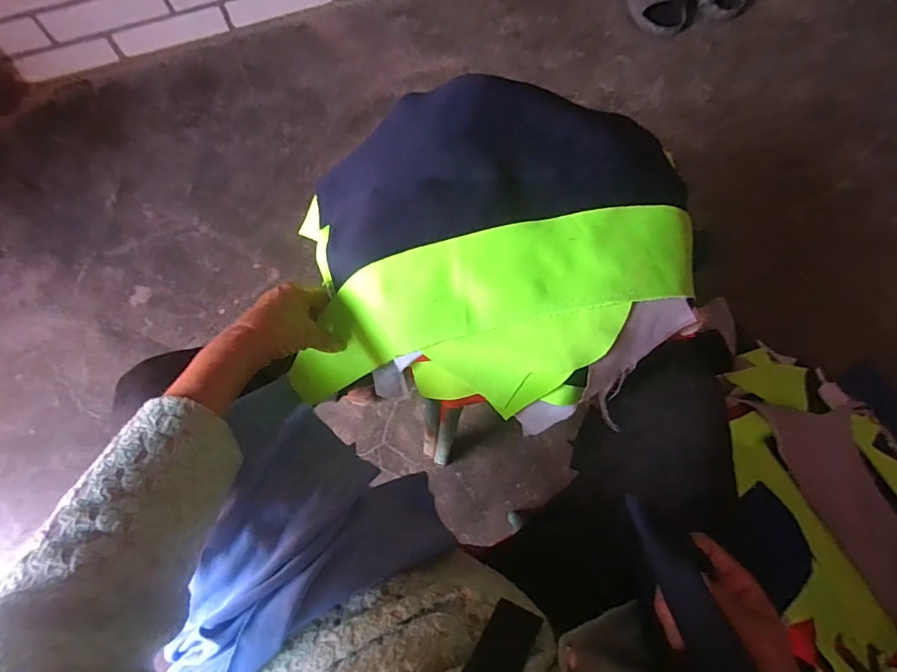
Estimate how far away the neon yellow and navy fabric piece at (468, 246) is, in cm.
47.2
